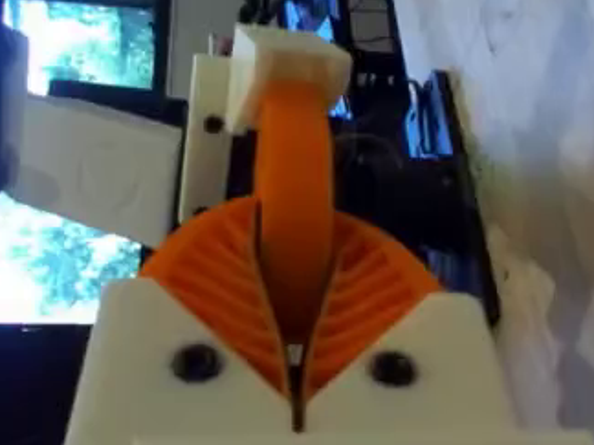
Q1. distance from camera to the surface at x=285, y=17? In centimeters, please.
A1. Approx. 107.6 centimeters

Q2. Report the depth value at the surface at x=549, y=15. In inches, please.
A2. Approx. 14.4 inches

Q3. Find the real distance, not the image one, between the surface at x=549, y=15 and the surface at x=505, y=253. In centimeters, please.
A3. Approx. 14.1 centimeters

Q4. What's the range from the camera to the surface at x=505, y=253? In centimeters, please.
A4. Approx. 41.0 centimeters

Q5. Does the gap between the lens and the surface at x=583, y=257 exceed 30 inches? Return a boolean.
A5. False

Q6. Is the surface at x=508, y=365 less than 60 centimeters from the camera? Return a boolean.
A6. True

